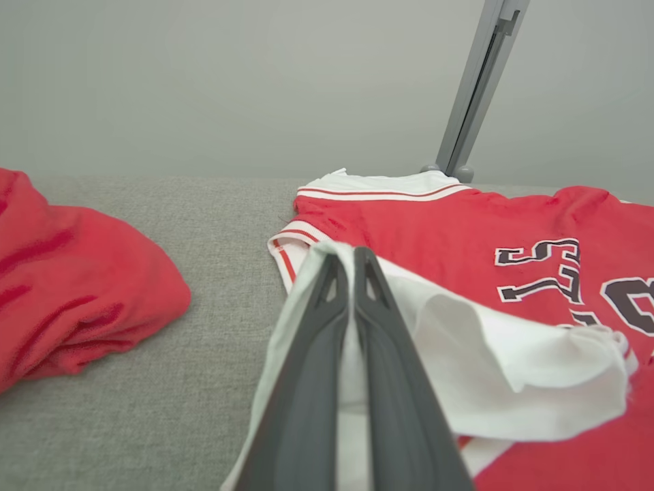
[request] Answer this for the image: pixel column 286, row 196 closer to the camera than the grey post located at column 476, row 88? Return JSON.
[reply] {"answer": true}
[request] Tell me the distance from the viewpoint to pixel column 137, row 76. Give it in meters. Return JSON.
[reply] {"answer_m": 0.502}
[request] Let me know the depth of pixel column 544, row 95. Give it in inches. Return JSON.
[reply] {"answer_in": 20.9}
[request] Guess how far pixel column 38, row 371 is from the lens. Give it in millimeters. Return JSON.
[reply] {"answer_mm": 147}
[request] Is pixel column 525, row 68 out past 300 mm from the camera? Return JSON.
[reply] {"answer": true}
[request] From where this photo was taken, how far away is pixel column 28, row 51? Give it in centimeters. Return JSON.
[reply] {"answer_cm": 47.4}
